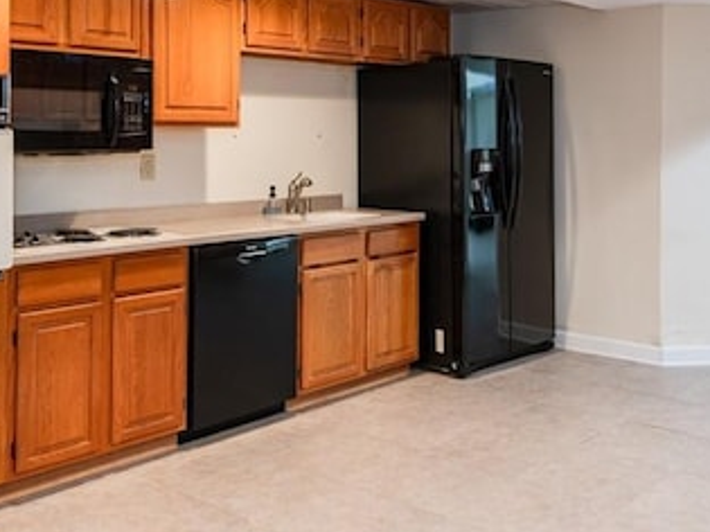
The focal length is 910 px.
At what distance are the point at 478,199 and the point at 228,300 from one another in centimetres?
165

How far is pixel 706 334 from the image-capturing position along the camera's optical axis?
5.28 metres

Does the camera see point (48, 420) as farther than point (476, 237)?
No

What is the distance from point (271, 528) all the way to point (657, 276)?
304 cm

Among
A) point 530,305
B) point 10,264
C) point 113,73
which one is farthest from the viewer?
point 530,305

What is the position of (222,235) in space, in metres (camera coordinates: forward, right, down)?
(3.98, -0.57, -0.14)

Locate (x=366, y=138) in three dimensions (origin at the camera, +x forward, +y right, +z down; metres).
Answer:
(5.40, 0.07, -0.76)

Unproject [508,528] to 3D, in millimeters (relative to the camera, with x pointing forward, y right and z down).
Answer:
(3140, 520, 880)

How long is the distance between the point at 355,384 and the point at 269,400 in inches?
28.2

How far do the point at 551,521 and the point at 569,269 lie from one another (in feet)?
8.84

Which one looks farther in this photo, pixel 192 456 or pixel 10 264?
pixel 192 456

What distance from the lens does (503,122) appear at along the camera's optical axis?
5080 mm

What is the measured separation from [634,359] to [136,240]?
3.10 m

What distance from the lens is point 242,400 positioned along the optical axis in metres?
4.15

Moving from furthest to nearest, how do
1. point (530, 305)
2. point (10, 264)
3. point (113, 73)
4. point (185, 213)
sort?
point (530, 305), point (185, 213), point (113, 73), point (10, 264)

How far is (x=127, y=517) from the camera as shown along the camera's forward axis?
3290 millimetres

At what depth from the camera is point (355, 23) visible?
492 centimetres

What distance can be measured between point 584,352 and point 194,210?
8.38ft

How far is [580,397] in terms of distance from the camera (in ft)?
15.3

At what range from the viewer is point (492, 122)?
503 cm

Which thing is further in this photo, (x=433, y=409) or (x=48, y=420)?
(x=433, y=409)

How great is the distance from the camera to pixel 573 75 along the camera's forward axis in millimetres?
5486

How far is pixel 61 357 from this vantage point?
3511 mm
